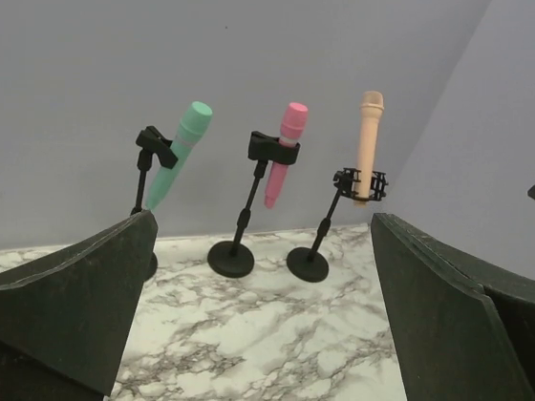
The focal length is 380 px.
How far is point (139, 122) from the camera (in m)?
0.707
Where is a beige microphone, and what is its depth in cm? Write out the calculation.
Location: (371, 109)
Opposite edges: (366, 197), (373, 91)
Span in pixels = √((373 - 366)² + (197 - 91)²) = 106 px
Physical span ≈ 21.2 cm
Distance from the camera = focal length × physical span / span in pixels = 380 × 21.2 / 106 = 76.0 cm
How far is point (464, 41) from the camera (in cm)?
94.8
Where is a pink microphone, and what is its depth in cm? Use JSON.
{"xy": [296, 114], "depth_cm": 68.2}
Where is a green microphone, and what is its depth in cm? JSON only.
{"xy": [195, 123], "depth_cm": 58.9}
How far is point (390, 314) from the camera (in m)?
0.127
